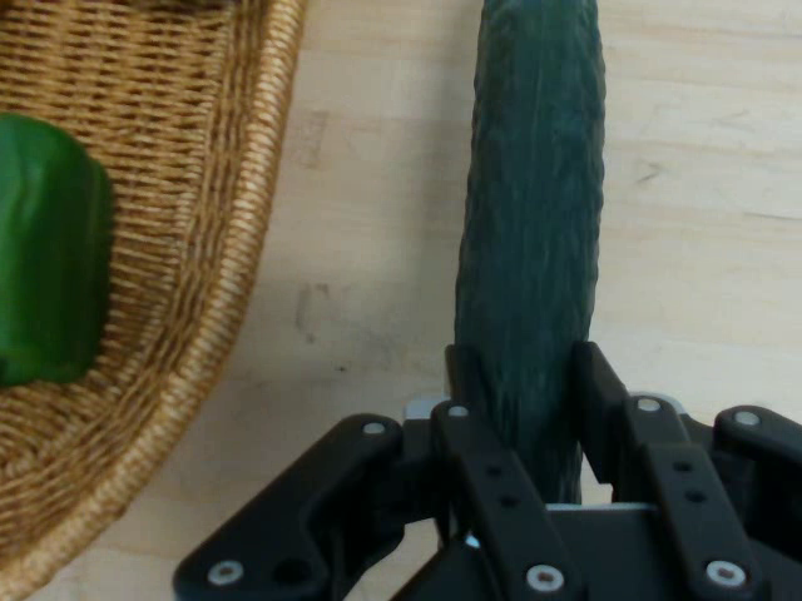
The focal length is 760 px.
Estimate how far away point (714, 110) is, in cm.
28.5
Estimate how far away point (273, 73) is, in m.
0.217
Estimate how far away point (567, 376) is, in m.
0.189
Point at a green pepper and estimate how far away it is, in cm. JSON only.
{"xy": [43, 251], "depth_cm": 22.6}
